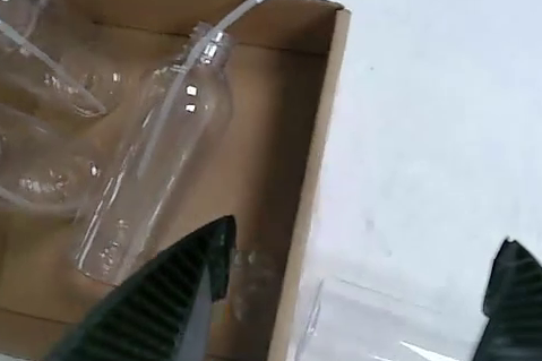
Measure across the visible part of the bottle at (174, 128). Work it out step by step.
Actual span ≈ 12.9 cm
Edges: (98, 279), (223, 32)
Apparent span = √((223 − 98)² + (279 − 32)²) = 277 px
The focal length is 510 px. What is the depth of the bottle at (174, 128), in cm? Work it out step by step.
Distance = focal length × actual span ÷ apparent span = 510 × 12.9 ÷ 277 = 23.8 cm
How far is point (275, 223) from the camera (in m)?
0.241
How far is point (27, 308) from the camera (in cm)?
25.6
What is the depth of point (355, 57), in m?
0.246
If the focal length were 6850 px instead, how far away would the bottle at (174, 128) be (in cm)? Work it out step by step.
Distance = focal length × actual span ÷ apparent span = 6850 × 12.9 ÷ 277 = 319.0 cm
